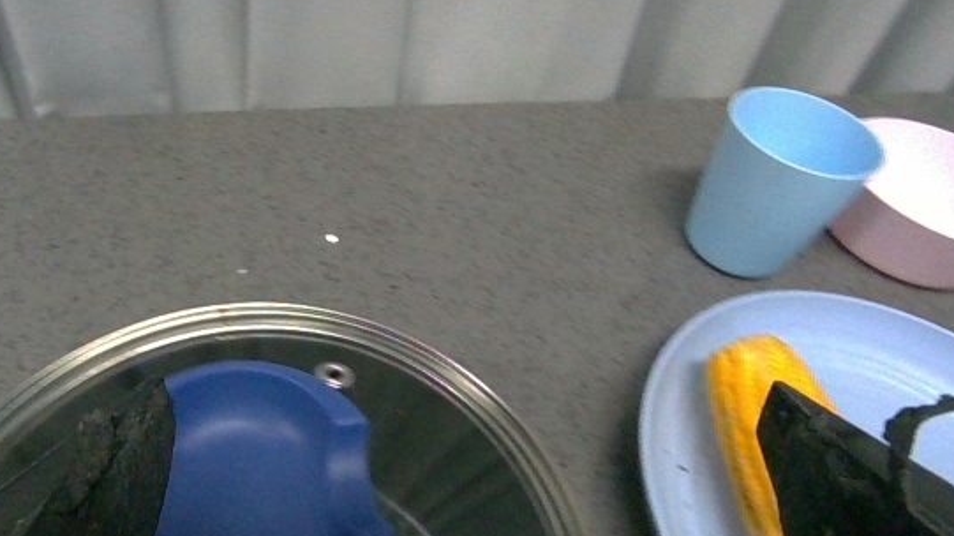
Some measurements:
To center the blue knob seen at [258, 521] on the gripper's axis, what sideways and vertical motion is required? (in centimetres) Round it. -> Left: 4 cm; down: 4 cm.
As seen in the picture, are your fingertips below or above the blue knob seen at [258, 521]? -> Above.
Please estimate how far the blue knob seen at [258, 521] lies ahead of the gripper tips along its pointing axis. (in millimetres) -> About 14 mm.
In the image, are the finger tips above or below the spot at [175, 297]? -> Below.
